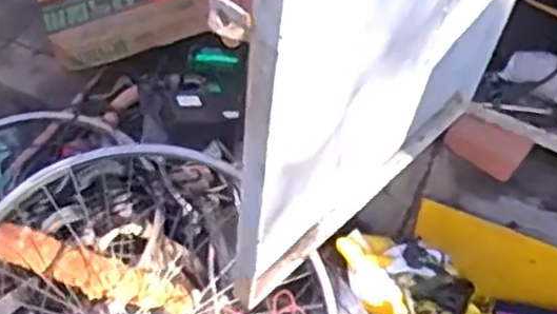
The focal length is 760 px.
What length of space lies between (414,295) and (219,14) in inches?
34.56

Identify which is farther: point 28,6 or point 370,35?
point 28,6

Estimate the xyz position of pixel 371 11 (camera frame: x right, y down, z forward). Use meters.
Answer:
(0.084, -0.132, 0.687)

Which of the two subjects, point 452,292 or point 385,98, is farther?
point 452,292

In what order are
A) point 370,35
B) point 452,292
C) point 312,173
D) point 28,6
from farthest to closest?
point 28,6
point 452,292
point 312,173
point 370,35

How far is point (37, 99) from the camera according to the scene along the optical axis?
161.2cm

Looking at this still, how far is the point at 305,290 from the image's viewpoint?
117.8 cm

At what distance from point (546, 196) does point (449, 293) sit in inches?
9.80

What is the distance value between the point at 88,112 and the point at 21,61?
0.776 feet

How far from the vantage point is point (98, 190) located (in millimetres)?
1404

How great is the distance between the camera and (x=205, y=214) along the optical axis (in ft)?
4.390

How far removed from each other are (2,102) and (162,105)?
474 millimetres

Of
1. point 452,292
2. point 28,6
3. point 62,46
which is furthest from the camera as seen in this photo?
point 28,6

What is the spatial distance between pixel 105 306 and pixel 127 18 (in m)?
0.628

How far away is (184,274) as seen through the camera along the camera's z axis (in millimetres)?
1271

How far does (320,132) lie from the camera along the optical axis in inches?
31.51

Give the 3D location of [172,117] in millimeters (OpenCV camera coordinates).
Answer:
(-195, -73, 1388)

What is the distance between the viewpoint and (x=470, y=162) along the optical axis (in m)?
1.184

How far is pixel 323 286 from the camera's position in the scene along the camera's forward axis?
44.79 inches

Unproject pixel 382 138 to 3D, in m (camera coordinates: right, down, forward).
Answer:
(0.135, -0.024, 0.992)

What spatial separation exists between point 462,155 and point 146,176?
57.1 centimetres

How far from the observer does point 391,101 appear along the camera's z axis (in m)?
0.900

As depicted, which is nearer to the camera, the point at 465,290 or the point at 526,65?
the point at 526,65
